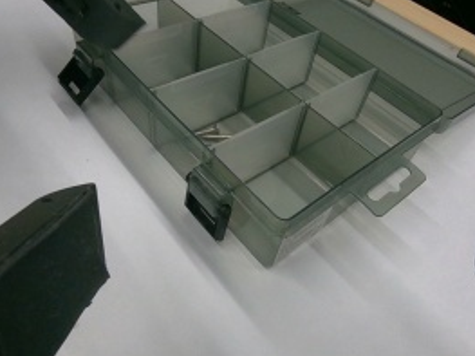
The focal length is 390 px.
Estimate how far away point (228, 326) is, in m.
0.165
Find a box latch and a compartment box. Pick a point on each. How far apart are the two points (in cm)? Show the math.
Box latch: pixel (206, 197), depth ≈ 17.5 cm
Compartment box: pixel (266, 145), depth ≈ 20.7 cm
Gap across the image ≈ 3.7 cm
Depth gap = 20.7 − 17.5 = 3.2 cm
Straight-line distance = √(gap across the image² + depth gap²) = √(3.7² + 3.2²) = 4.9 cm
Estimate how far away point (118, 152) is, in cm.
22.0
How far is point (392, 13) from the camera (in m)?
0.371
